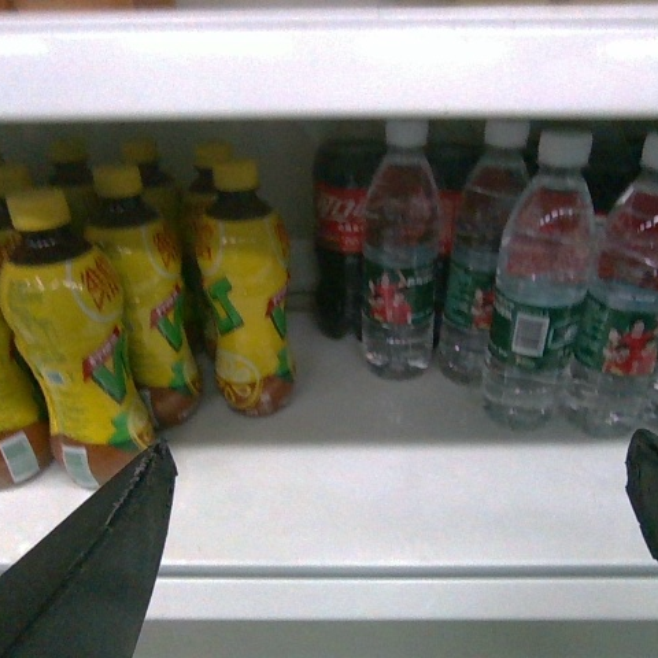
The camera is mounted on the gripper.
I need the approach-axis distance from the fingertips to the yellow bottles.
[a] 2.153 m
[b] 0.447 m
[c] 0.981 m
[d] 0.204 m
d
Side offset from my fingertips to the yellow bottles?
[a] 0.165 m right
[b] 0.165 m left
b
